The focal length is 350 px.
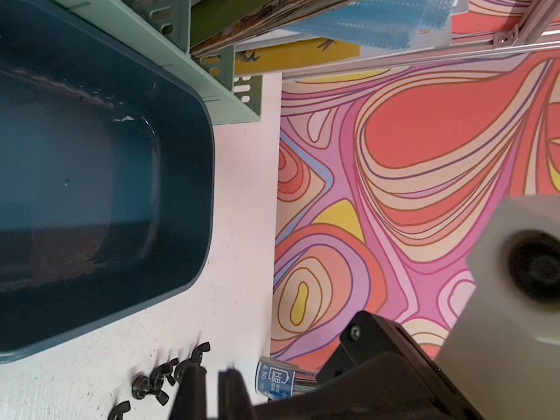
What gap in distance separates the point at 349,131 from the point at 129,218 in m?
0.606

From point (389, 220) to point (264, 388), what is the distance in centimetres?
40.4

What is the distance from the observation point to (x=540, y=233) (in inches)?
4.60

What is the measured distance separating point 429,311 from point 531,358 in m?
0.673

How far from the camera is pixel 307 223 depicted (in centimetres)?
82.2

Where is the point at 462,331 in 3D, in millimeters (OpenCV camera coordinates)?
(69, 44, 155)

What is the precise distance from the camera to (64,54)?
0.186 meters

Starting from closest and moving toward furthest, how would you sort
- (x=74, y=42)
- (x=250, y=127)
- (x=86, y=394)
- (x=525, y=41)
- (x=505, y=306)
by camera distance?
(x=505, y=306), (x=74, y=42), (x=86, y=394), (x=250, y=127), (x=525, y=41)

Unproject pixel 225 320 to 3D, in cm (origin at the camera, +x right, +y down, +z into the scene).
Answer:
(-8.7, 15.7, 52.7)

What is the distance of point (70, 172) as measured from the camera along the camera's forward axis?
0.763 ft

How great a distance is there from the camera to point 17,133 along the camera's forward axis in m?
0.190

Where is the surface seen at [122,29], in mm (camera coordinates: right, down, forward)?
(-91, -99, 183)

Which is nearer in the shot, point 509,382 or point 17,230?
point 509,382

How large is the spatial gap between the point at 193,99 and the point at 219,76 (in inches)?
1.65

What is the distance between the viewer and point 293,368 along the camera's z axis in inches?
26.76

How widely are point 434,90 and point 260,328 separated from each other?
0.571 meters

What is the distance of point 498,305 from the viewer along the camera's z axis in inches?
4.95

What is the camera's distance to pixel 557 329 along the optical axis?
0.112 meters

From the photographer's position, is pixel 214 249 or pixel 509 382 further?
pixel 214 249

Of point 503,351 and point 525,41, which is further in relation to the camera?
point 525,41

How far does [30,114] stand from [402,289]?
72.8 centimetres

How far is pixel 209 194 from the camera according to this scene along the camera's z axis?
1.103 ft

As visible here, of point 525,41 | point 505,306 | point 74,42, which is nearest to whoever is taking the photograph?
point 505,306
